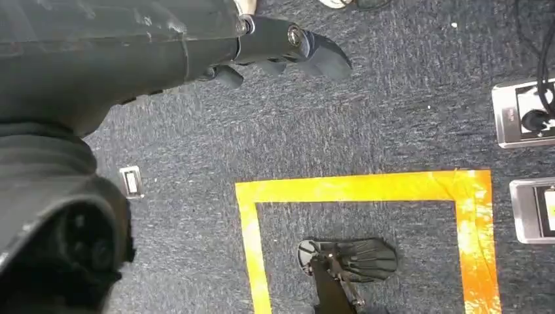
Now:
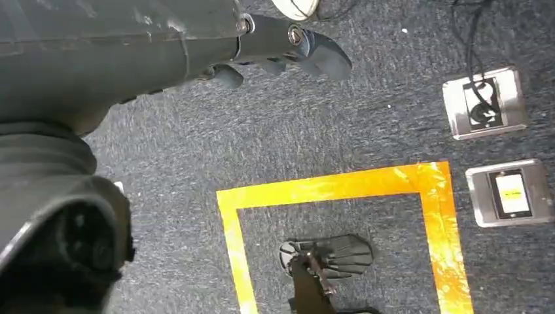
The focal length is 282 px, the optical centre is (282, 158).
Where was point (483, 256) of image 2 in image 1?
[521, 273]
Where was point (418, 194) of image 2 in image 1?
[453, 202]
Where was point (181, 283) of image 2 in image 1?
[194, 271]
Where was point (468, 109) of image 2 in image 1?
[520, 116]
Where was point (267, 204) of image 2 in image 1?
[288, 200]
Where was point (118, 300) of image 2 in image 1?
[129, 283]
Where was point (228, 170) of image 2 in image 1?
[248, 162]
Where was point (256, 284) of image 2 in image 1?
[271, 280]
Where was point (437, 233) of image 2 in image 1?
[470, 245]
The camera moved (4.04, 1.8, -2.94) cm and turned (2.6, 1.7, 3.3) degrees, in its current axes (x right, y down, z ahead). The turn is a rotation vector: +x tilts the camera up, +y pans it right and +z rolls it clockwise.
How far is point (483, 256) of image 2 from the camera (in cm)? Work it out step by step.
Match in image 1: (521, 273)
Lens distortion: small
Without the rotation = (521, 273) rotated by (-2.6, -1.7, -3.3) degrees = (518, 271)
Disparity in x = 518 - 483 = 35 px
Pixels from centre = 518 - 282 = 236 px
Depth = (focal length * move right - pixels from centre * move ahead) / disparity = (282 * 4.04 - 236 * (-2.94)) / 35 = (1139.28 - (-693.84)) / 35 = 1833.12 / 35 = 52.4 cm
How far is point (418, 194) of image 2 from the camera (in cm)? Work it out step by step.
Match in image 1: (453, 202)
Lens distortion: small
Without the rotation = (453, 202) rotated by (-2.6, -1.7, -3.3) degrees = (446, 205)
Disparity in x = 446 - 418 = 28 px
Pixels from centre = 446 - 282 = 164 px
Depth = (focal length * move right - pixels from centre * move ahead) / disparity = (282 * 4.04 - 164 * (-2.94)) / 28 = (1139.28 - (-482.16)) / 28 = 1621.44 / 28 = 57.9 cm
